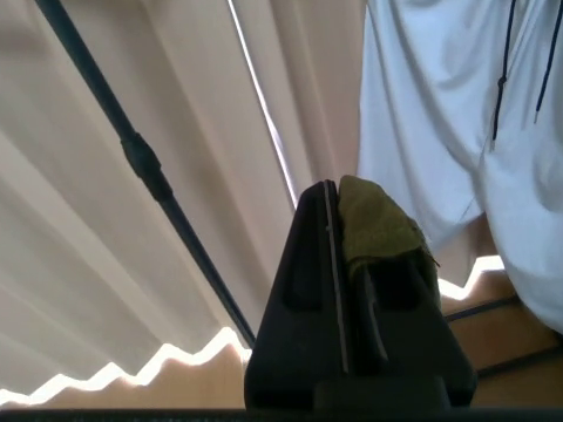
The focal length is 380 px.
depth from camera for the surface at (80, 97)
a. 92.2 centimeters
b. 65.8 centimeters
b.
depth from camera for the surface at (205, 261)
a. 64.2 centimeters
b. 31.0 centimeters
a.
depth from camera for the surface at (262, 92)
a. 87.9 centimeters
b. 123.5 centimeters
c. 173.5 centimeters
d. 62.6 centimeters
d.
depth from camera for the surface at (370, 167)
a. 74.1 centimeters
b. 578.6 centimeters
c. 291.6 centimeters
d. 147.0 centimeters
a.
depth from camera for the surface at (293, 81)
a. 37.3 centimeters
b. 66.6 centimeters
b.
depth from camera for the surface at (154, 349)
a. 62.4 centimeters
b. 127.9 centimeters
b.
